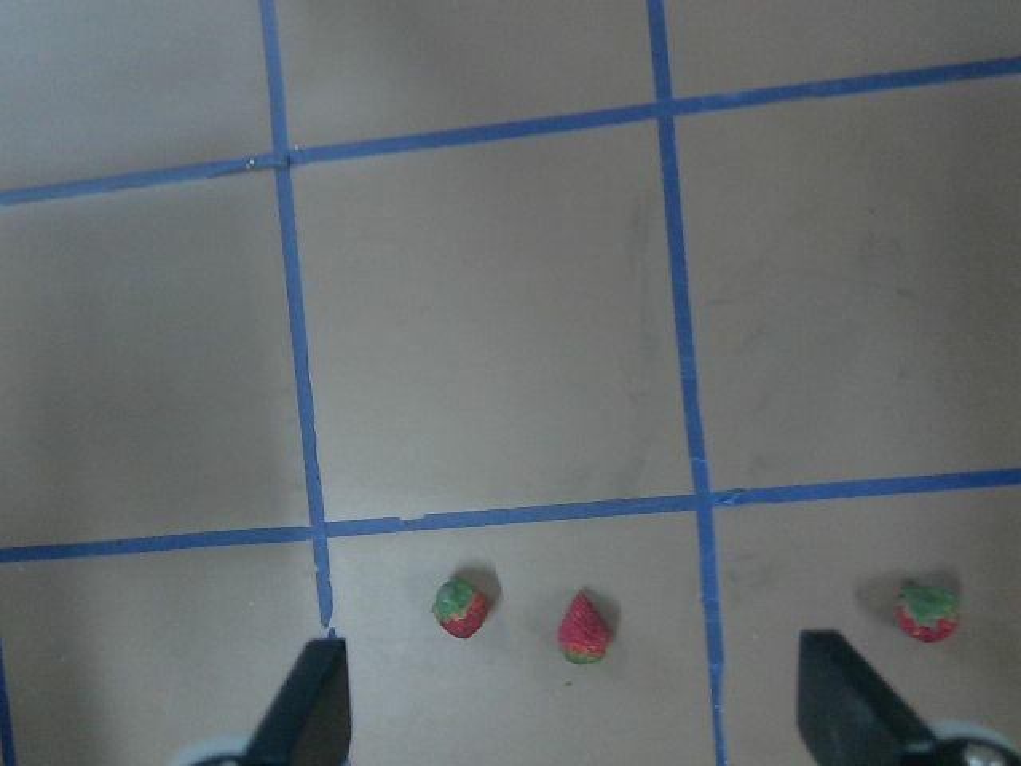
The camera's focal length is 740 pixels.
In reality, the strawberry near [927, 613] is 3 centimetres wide.
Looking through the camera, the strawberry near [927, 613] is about 42 centimetres away.
